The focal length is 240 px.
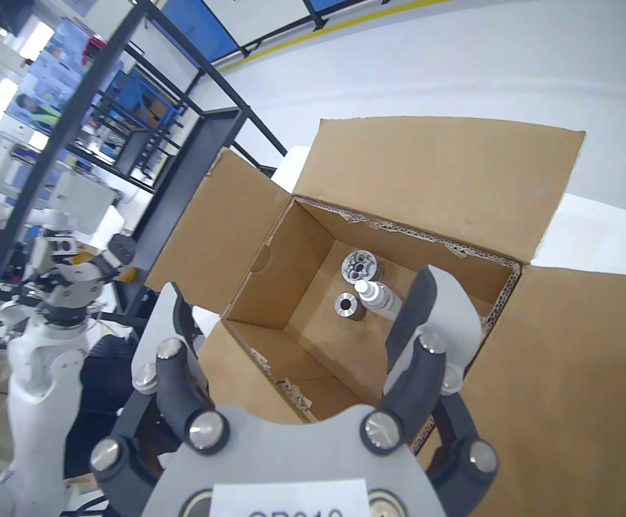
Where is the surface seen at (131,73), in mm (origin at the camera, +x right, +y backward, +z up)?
(-2202, -2769, 2331)

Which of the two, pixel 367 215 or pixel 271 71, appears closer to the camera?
pixel 367 215

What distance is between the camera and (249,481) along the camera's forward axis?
4.9 centimetres

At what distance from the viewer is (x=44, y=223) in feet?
3.400

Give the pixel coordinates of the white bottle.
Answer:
[379, 299]

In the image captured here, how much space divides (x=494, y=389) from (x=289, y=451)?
0.180 metres

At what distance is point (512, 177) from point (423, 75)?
1704 millimetres

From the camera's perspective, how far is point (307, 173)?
35.8cm

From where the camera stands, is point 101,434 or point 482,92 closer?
point 101,434

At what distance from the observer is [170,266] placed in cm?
32.1

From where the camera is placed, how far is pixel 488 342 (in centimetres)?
17.9

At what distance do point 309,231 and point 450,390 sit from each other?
1.221ft

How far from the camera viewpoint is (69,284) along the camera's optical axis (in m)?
0.309

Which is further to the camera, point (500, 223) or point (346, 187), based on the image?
point (346, 187)

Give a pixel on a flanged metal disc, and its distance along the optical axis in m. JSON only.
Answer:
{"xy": [359, 266], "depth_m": 0.384}

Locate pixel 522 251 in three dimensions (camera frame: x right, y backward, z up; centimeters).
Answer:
(17.7, -18.1, 0.4)

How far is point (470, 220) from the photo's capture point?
209 millimetres

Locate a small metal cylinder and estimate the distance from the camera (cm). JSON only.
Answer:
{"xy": [347, 305], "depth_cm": 38.9}

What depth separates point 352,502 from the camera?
4.5 cm

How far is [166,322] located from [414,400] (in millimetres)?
88

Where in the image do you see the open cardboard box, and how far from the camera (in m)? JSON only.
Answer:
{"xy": [440, 171], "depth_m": 0.234}
